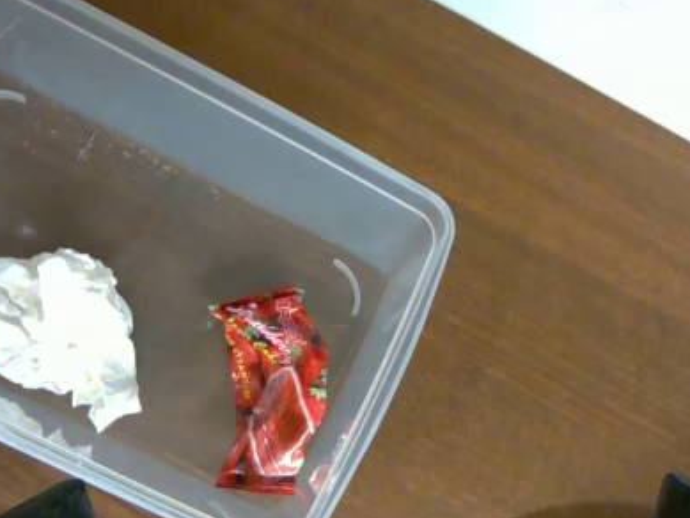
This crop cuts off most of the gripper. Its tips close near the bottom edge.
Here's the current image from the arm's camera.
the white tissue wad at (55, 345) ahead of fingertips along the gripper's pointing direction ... 18.6 centimetres
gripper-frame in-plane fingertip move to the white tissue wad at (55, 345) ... left: 16.7 centimetres; down: 7.7 centimetres
